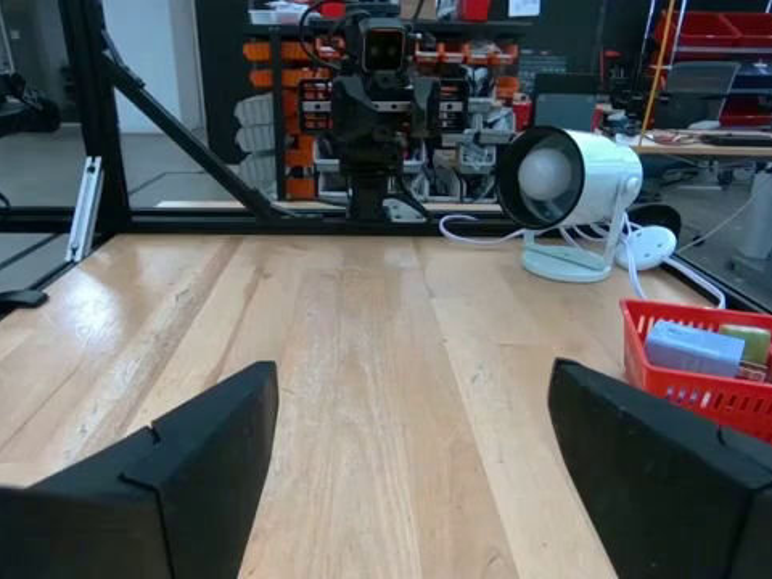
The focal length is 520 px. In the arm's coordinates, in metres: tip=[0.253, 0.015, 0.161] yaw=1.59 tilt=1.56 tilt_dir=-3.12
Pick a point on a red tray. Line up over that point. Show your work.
Red tray: pixel (771, 410)
Where the gripper would land: below the image
Gap right in the image ~ 0.233 m
Gap up in the image ~ 0.167 m
Image right, in the arm's axes = (cos(yaw), sin(yaw)) = (cos(1.59), sin(1.59)) = (-0.019, 1.000)
Image up, in the arm's axes = (-sin(yaw), cos(yaw)) = (-1.000, -0.019)
Move = gap right * image right + gap up * image up = 0.233 * (-0.019, 1.000) + 0.167 * (-1.000, -0.019) = (-0.171, 0.230) m
New position = tip + move = (0.253, 0.015) + (-0.171, 0.230) = (0.082, 0.245) m
Distance to move = sqrt((-0.171)**2 + 0.230**2) = 0.287 m
Lined up before the move (within 0.02 m)? 0.287 >= 0.02, so no
